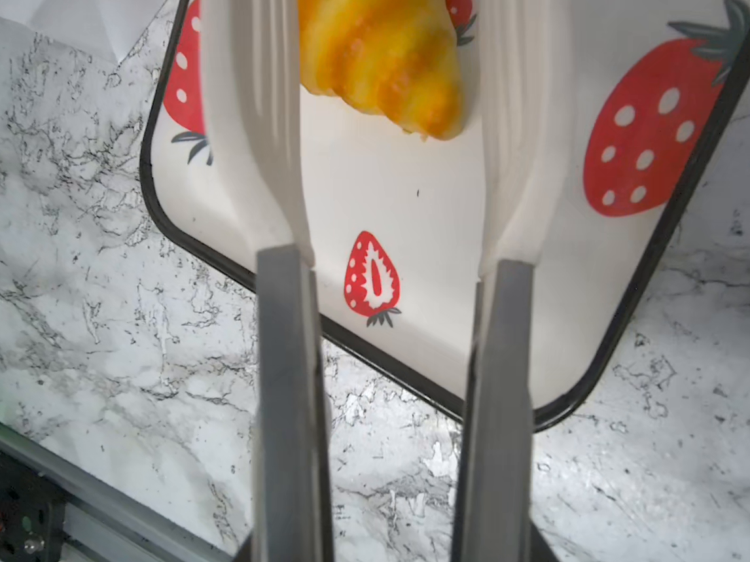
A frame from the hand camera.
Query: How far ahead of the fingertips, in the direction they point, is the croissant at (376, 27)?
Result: 135 mm
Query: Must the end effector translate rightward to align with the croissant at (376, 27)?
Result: no
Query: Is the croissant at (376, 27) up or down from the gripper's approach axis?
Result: up
